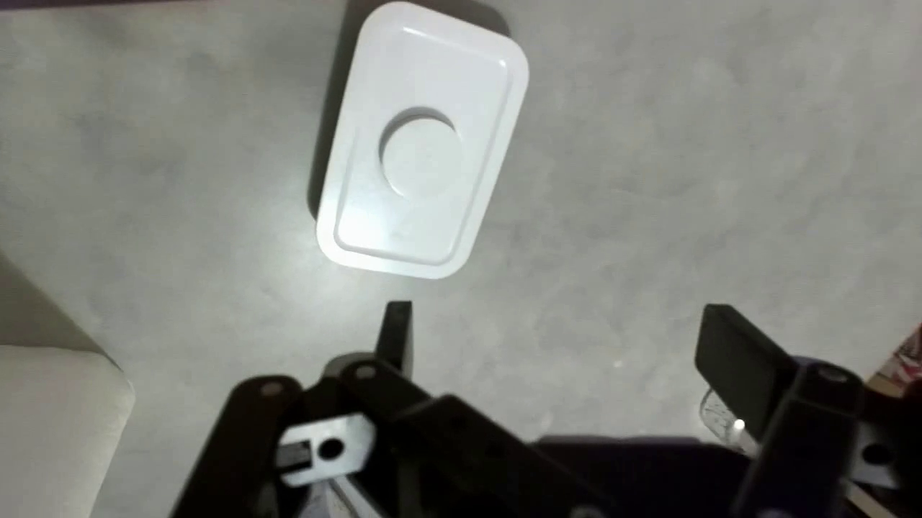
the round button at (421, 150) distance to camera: 35 cm
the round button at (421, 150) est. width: 5 cm
